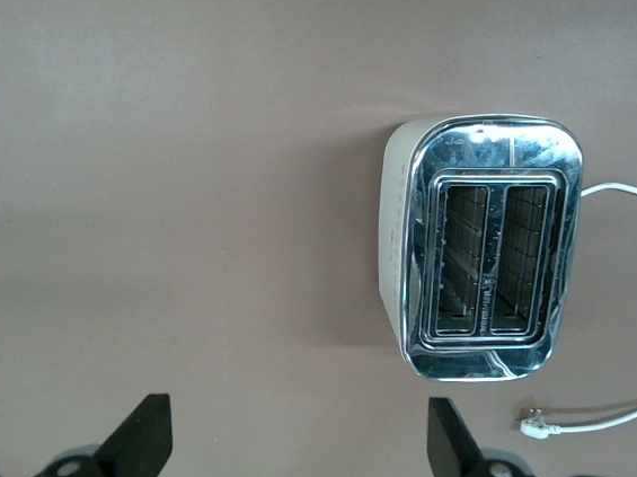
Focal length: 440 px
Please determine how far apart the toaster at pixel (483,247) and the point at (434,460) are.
~27.6 centimeters.

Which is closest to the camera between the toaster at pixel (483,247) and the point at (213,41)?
The toaster at pixel (483,247).

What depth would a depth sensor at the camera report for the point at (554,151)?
~35.6 centimeters.

